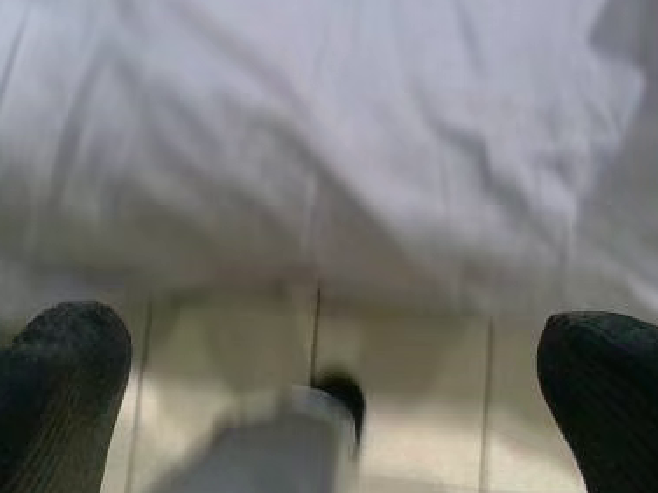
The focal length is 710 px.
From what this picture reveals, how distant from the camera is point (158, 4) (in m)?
0.33

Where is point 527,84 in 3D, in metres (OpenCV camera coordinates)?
(0.088, -0.072, 0.327)

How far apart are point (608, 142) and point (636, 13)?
0.06m

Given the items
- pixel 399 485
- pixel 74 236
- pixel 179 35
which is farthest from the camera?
pixel 399 485

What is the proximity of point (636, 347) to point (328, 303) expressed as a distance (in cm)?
67.4

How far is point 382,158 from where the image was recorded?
13.04 inches

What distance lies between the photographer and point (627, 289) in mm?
373

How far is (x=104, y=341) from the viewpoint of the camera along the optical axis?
9.3 centimetres

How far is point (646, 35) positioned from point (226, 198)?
201mm

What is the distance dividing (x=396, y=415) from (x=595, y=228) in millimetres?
431

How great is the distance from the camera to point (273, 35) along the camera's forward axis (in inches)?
12.78

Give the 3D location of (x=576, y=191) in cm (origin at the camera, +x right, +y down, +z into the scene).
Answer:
(11.4, -2.5, 33.9)

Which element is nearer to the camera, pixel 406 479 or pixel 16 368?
pixel 16 368

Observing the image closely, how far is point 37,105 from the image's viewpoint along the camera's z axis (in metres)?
0.32

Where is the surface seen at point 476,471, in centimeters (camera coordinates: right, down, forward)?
(14.9, 22.8, 72.2)

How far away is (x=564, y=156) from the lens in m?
0.33

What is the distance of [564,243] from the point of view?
0.35 meters

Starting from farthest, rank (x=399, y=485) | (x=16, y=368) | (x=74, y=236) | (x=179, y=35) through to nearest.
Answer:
1. (x=399, y=485)
2. (x=74, y=236)
3. (x=179, y=35)
4. (x=16, y=368)

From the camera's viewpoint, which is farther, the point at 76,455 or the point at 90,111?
the point at 90,111

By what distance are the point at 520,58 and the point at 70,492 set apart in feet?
0.97

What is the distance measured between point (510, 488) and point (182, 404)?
34.7 cm

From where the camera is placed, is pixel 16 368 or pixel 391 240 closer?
pixel 16 368

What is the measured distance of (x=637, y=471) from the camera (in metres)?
0.08
